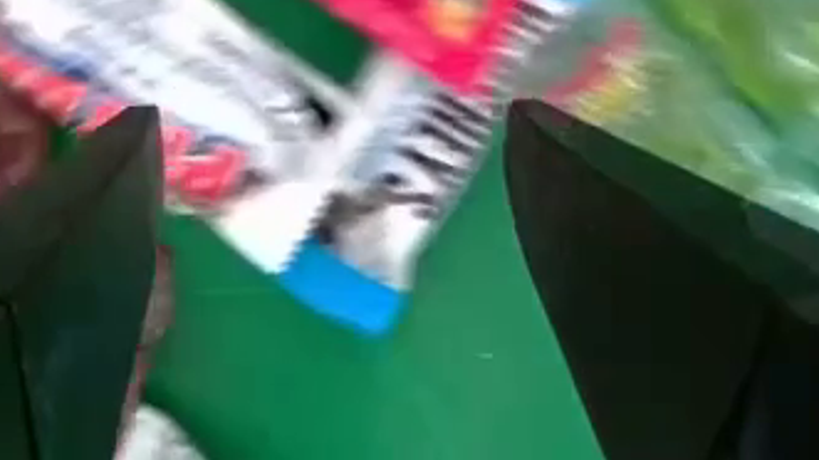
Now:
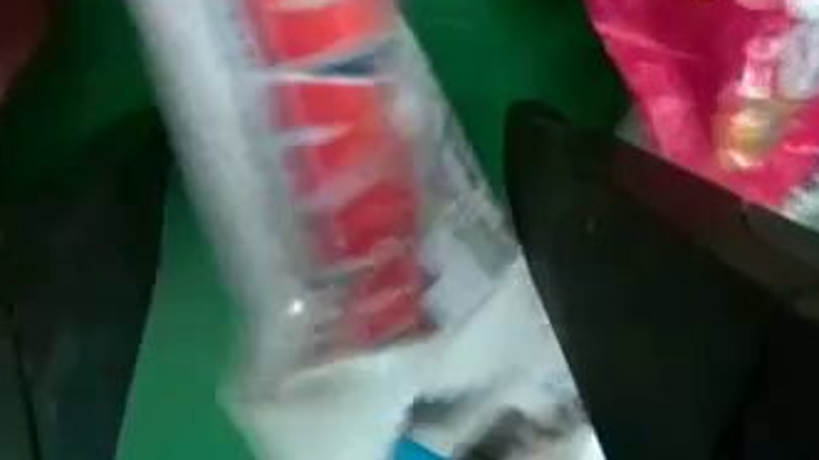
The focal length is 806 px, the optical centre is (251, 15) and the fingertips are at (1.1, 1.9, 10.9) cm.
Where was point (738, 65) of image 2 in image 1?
out of view
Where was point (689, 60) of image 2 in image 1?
out of view
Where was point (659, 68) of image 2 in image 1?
[375, 7]
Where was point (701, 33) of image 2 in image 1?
out of view
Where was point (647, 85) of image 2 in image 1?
[375, 20]
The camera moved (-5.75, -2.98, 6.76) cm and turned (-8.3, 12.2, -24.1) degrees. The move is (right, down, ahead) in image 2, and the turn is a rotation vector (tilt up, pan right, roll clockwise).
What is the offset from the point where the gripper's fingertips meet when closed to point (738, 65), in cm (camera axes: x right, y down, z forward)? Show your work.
Match in image 1: out of view, so can't triangulate
Depth ≈ 9.5 cm
Right of the camera = (x - centre x) · depth / focal length = (738 - 251) · 9.5 / 806 = 5.7 cm
Down from the camera = (y - centre y) · depth / focal length = (65 - 15) · 9.5 / 806 = 0.6 cm
Offset = (right, down, depth) - fingertips = (5.7, 0.6, 9.5) - (1.1, 1.9, 10.9) = (4.6, -1.3, -1.4) cm
Between the fingers? maybe
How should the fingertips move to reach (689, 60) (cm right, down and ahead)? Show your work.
Match in image 1: out of view, so can't triangulate
Depth ≈ 9.6 cm
Right of the camera = (x - centre x) · depth / focal length = (689 - 251) · 9.6 / 806 = 5.2 cm
Down from the camera = (y - centre y) · depth / focal length = (60 - 15) · 9.6 / 806 = 0.5 cm
Offset = (right, down, depth) - fingertips = (5.2, 0.5, 9.6) - (1.1, 1.9, 10.9) = (4.1, -1.4, -1.3) cm
Between the fingers? maybe
